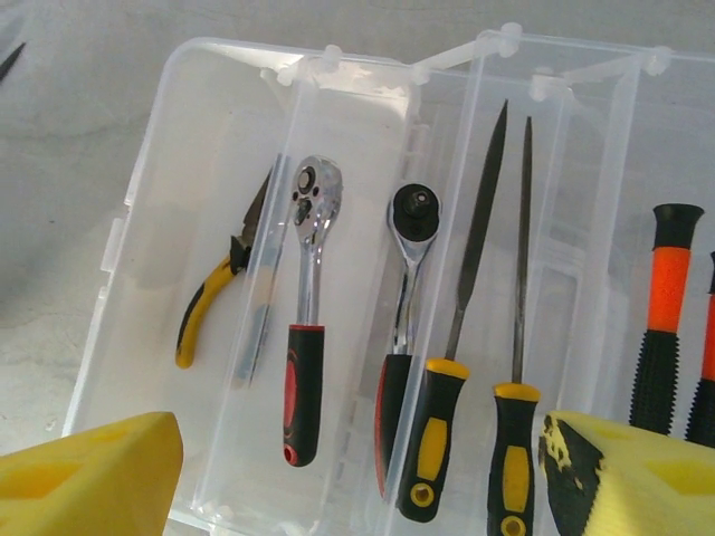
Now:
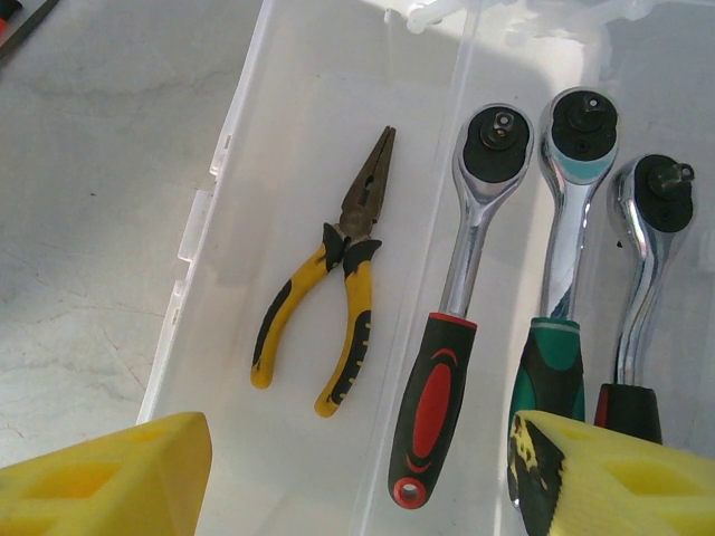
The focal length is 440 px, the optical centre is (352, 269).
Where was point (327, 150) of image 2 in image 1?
[234, 175]
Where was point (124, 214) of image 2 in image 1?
[77, 236]
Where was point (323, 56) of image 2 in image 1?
[229, 97]
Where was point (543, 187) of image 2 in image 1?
hidden
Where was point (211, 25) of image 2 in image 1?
[141, 74]
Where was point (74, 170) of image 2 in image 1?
[36, 201]
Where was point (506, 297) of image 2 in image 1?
[375, 288]
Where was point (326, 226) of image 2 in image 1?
[232, 237]
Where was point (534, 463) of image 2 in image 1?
on the gripper
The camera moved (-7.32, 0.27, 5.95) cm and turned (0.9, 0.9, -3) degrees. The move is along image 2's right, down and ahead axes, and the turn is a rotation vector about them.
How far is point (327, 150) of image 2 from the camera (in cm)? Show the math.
Same point in image 1: (234, 175)
Lens distortion: small
With the camera's turn undone = (234, 175) rotated by (-0.9, -0.9, 3) degrees = (232, 176)
Parallax in x = 232 - 327 = -95 px
Pixels from centre = 232 - 352 = -120 px
Depth = (focal length × move right - pixels from centre × move ahead) / parallax = (440 × (-7.32) - (-120) × 5.95) / (-95) = (-3220.8 - (-714)) / (-95) = -2506.8 / (-95) = 26.4 cm
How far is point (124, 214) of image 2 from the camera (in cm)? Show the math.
Same point in image 1: (77, 236)
Lens distortion: small
With the camera's turn undone = (77, 236) rotated by (-0.9, -0.9, 3) degrees = (70, 228)
Parallax in x = 70 - 124 = -54 px
Pixels from centre = 70 - 352 = -282 px
Depth = (focal length × move right - pixels from centre × move ahead) / parallax = (440 × (-7.32) - (-282) × 5.95) / (-54) = (-3220.8 - (-1677.9)) / (-54) = -1542.9 / (-54) = 28.6 cm
